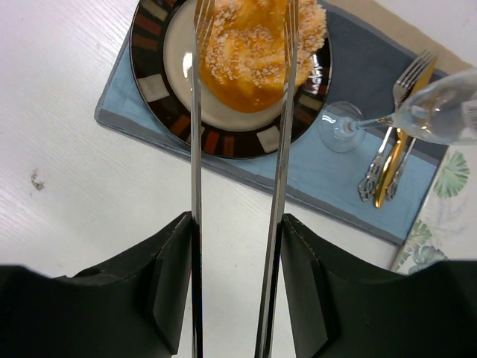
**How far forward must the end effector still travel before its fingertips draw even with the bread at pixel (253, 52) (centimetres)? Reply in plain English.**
The forward offset of the bread at pixel (253, 52) from the gripper's fingertips along the gripper's axis is 16.6 centimetres.

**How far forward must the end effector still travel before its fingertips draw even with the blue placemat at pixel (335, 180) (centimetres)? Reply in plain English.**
The forward offset of the blue placemat at pixel (335, 180) from the gripper's fingertips along the gripper's axis is 15.7 centimetres.

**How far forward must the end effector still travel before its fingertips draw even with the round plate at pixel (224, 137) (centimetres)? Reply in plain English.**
The forward offset of the round plate at pixel (224, 137) from the gripper's fingertips along the gripper's axis is 16.2 centimetres.

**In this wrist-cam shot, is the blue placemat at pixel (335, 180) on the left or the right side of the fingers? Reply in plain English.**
In the photo, the blue placemat at pixel (335, 180) is found to the right of the gripper.

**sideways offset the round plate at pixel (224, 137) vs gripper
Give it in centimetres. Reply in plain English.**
The side-to-side move that centers the gripper on the round plate at pixel (224, 137) is 1.3 centimetres to the left.

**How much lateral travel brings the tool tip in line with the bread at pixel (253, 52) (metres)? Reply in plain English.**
The arm's lateral step to align the jaws with the bread at pixel (253, 52) is 0.014 metres to the right.

